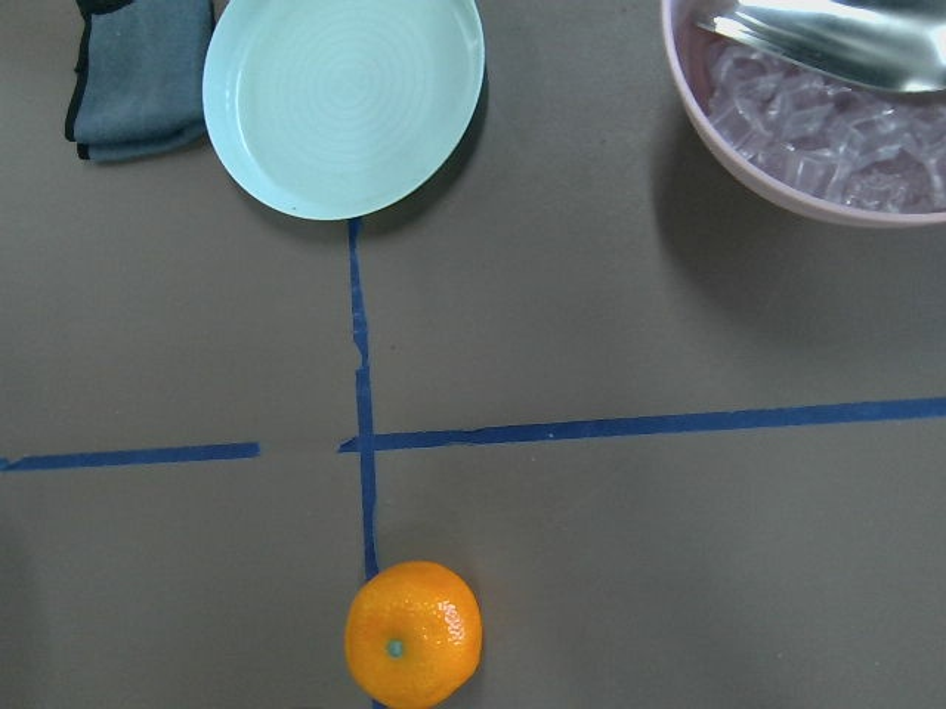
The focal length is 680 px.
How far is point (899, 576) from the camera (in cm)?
35.0
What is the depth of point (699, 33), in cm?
33.2
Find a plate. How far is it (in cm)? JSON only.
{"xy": [340, 102], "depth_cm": 43.7}
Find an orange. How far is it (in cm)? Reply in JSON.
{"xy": [416, 627], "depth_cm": 34.8}
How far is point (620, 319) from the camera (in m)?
0.391
